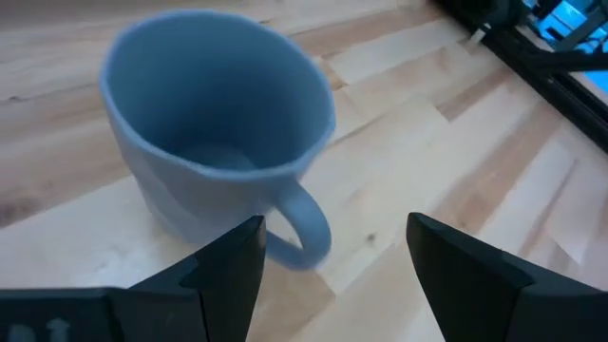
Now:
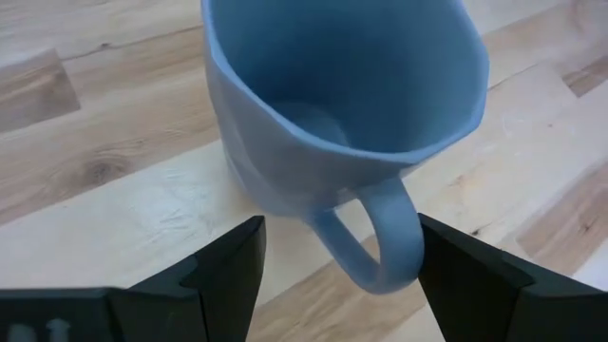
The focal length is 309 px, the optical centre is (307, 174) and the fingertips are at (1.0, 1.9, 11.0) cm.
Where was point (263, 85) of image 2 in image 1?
[171, 136]
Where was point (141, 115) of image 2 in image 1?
[50, 159]
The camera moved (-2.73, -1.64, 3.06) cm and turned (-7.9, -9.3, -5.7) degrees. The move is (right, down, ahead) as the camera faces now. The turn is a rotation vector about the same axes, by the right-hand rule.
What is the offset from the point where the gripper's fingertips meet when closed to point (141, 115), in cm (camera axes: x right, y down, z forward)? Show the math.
Same point in image 1: (50, 159)
Lens distortion: small
Without the rotation = (50, 159) rotated by (7.9, 9.3, 5.7) degrees = (126, 99)
Disparity in y = 99 - 115 = -16 px
Pixels from centre = 99 - 174 = -75 px
Depth = (focal length · move down - pixels from centre · move ahead) / disparity = (309 · (-1.64) - (-75) · 3.06) / (-16) = (-506.76 - (-229.5)) / (-16) = -277.26 / (-16) = 17.3 cm
Right of the camera = (x - centre x) · depth / focal length = (141 - 307) · 17.3 / 309 = -9.3 cm
Down from the camera = (y - centre y) · depth / focal length = (115 - 174) · 17.3 / 309 = -3.3 cm
Offset = (right, down, depth) - fingertips = (-9.3, -3.3, 17.3) - (1.0, 1.9, 11.0) = (-10.3, -5.2, 6.3) cm
Is that point where the fingertips would close? no
